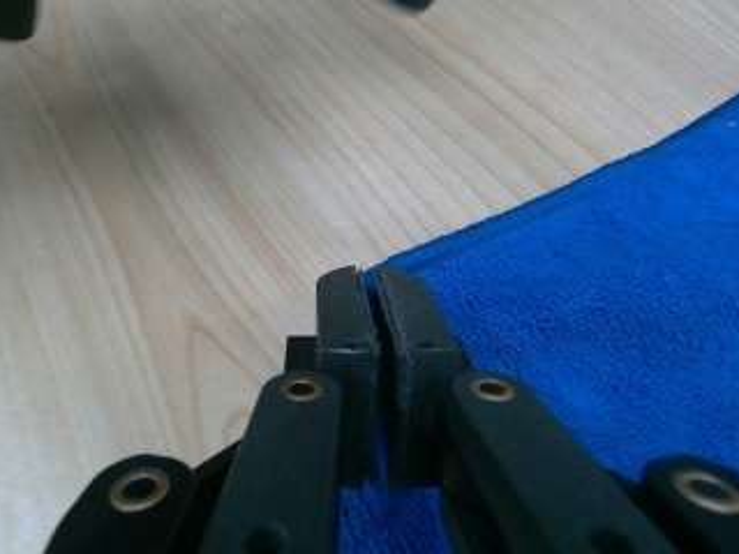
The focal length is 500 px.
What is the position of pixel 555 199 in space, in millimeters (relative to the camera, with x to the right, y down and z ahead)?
(55, -23, 155)

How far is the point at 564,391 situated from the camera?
10.0cm

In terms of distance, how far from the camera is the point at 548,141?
16.8cm

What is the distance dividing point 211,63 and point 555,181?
136 millimetres

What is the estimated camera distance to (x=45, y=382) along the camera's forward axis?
12.9 cm

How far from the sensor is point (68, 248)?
0.151 meters

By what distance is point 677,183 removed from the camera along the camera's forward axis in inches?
5.73

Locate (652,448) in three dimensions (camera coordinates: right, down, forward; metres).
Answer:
(0.051, 0.031, 0.095)

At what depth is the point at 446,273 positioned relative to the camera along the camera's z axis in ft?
0.413

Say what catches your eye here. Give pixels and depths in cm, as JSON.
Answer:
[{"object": "blue cloth", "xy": [643, 298], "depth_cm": 11.1}]

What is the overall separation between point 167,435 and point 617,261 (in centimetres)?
11.6

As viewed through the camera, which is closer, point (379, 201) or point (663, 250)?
point (663, 250)

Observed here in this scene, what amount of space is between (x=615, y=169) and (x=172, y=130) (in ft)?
0.489

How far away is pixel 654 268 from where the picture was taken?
4.62 inches

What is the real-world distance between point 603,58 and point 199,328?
0.168 metres

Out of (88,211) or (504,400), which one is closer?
(504,400)

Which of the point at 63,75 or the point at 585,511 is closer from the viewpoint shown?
the point at 585,511

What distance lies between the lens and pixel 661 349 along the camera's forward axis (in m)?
0.104
